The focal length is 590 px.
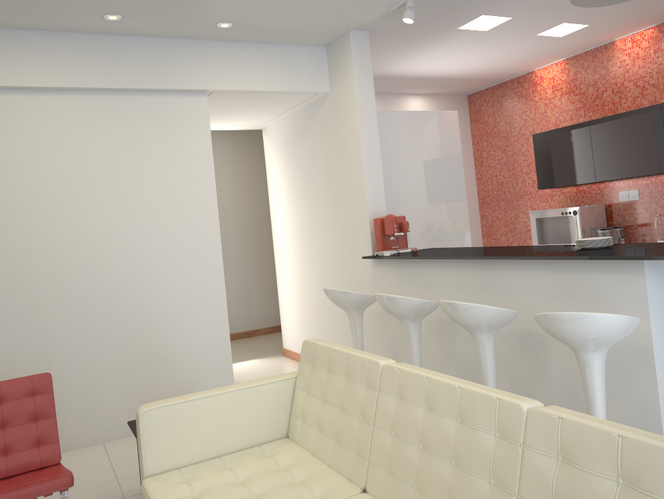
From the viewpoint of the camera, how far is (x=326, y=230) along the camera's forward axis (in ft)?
19.4

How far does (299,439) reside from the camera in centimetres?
296

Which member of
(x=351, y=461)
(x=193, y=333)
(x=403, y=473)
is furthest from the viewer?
(x=193, y=333)

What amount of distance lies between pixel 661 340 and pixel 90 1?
404cm

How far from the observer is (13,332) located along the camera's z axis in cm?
442

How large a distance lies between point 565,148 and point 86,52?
16.3ft

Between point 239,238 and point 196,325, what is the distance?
3846mm

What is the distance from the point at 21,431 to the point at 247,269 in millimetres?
5572

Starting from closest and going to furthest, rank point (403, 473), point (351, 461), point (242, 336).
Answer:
point (403, 473) < point (351, 461) < point (242, 336)

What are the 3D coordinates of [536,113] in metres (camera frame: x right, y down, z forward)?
(2.55, -1.69, 7.34)

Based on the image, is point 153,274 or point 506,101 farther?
point 506,101

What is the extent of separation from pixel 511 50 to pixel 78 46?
4.32 m

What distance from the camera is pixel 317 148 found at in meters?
5.90

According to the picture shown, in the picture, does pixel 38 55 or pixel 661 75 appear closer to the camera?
pixel 38 55

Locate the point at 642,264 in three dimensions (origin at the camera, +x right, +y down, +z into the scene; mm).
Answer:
(1507, 70, 2901)

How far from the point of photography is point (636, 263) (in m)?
2.93

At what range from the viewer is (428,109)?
26.6 feet

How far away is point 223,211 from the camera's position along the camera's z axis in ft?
28.5

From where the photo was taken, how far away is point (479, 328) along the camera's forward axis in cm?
334

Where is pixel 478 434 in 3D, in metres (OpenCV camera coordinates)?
(0.45, 0.57, 1.88)

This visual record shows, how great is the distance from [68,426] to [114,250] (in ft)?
4.47

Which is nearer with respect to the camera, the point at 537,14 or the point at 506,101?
the point at 537,14

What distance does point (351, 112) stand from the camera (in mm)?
5220
